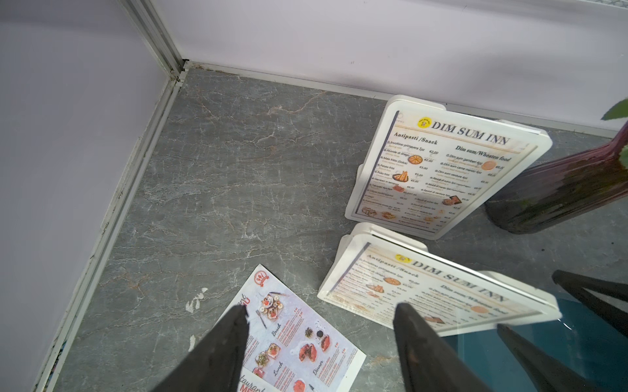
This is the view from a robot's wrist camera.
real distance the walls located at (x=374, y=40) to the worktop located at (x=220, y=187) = 39 centimeters
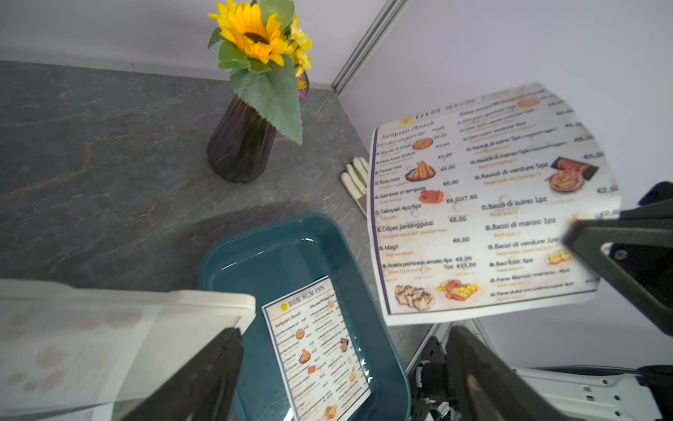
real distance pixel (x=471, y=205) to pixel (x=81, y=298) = 23 centimeters
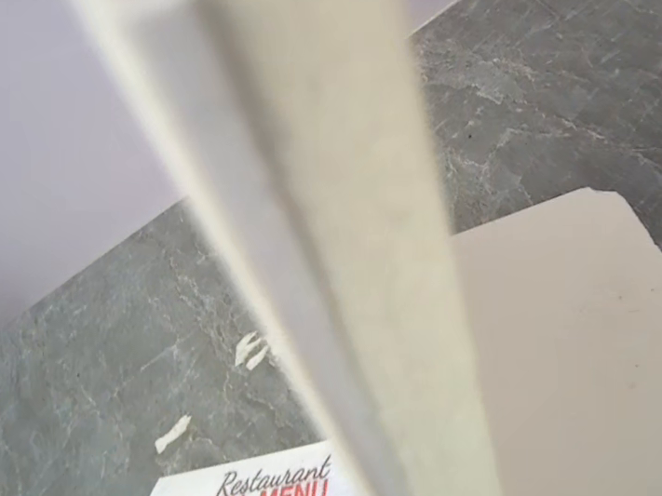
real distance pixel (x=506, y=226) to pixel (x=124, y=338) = 23 centimeters
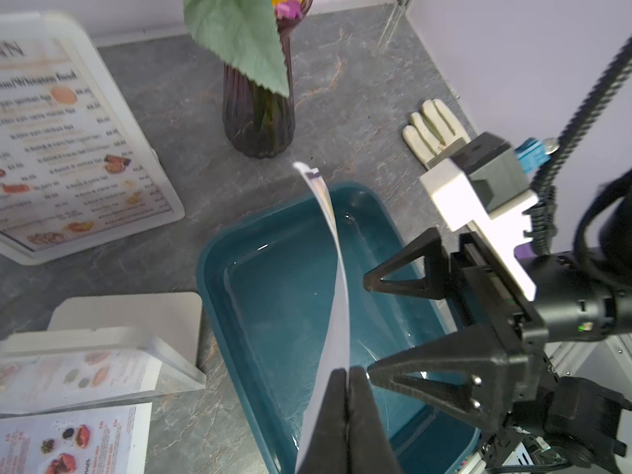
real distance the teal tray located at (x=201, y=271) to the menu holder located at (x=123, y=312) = 12 centimeters
